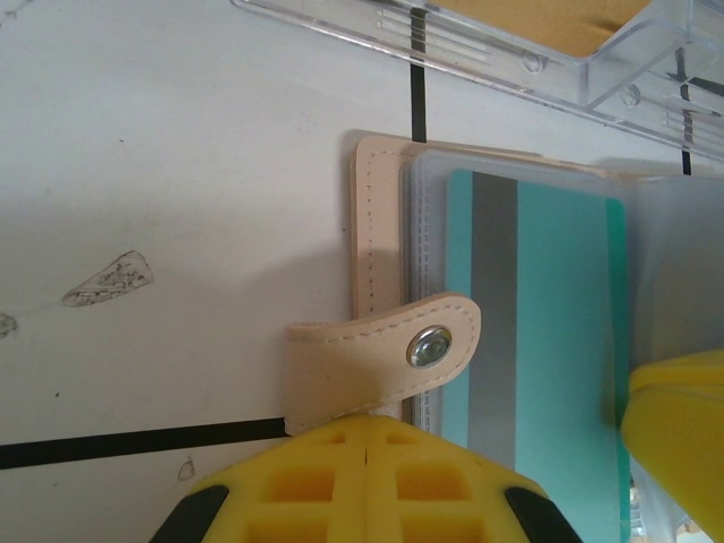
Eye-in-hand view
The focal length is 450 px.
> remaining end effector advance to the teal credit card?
2.9 centimeters
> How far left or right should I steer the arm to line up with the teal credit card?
Right by 4.0 centimeters
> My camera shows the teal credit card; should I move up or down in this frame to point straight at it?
Up
